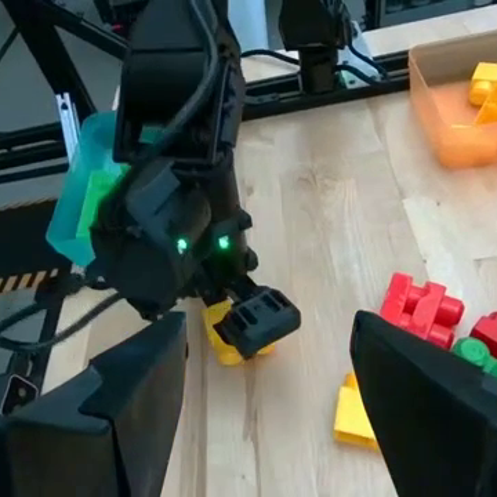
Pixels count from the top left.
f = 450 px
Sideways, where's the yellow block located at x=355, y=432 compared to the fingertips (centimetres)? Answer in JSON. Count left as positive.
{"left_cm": -8.7}
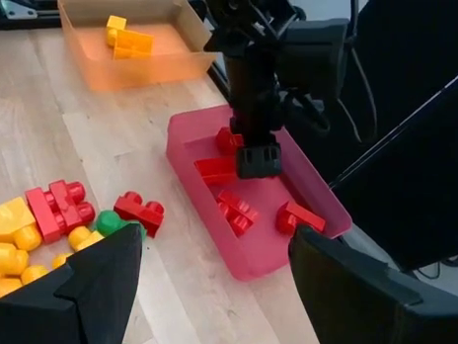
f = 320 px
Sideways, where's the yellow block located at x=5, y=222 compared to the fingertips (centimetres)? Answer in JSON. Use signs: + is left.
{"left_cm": 21.7}
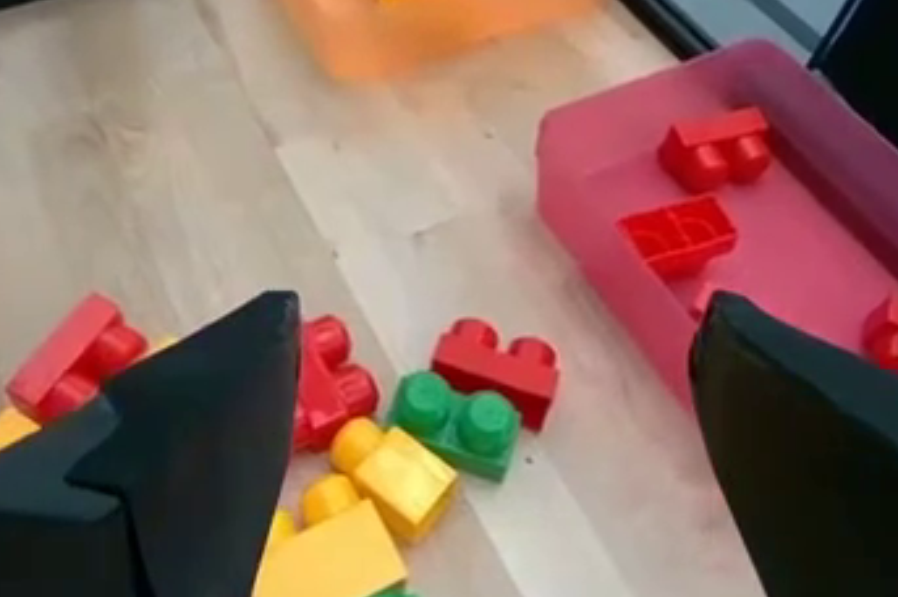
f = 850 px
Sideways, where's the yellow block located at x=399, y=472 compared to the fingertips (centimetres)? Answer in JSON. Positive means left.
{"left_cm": 2.2}
